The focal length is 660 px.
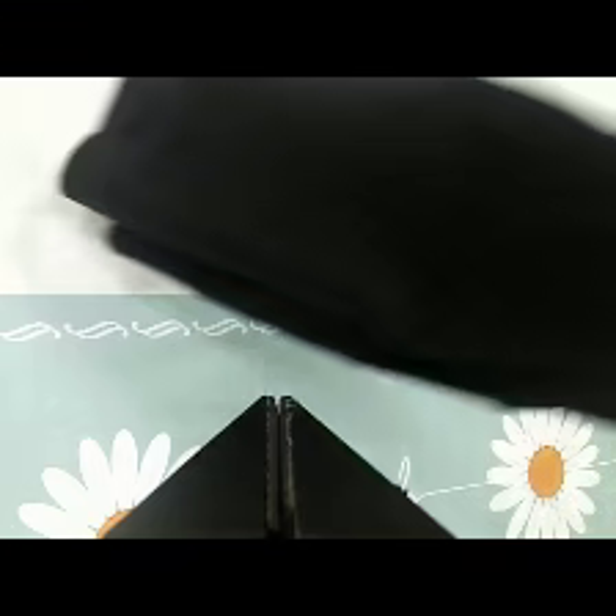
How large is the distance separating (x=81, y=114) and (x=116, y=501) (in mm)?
202

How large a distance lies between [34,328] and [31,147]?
0.300ft

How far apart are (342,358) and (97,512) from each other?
16.5cm

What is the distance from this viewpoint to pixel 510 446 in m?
0.464

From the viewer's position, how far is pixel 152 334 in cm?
35.4

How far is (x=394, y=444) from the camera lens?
0.419 metres

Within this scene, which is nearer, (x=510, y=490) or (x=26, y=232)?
(x=26, y=232)

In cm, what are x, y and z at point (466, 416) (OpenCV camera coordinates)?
(12.1, 6.6, 44.7)

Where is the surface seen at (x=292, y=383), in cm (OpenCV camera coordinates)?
(0.3, 3.8, 39.0)

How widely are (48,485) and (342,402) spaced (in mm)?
174

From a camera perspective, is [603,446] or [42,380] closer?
[42,380]

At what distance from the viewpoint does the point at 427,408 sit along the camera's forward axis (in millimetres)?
433

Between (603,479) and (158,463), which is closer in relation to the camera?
(158,463)

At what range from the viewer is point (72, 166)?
1.113 ft

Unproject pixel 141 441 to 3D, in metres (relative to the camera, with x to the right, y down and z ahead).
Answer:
(-0.076, 0.064, 0.347)

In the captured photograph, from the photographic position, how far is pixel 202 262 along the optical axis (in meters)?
0.359

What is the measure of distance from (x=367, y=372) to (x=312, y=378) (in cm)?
3.9

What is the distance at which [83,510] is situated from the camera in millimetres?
332

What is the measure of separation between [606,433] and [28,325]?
0.425 metres

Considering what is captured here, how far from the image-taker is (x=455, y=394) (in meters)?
0.444

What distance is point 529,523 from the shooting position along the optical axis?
0.468 m
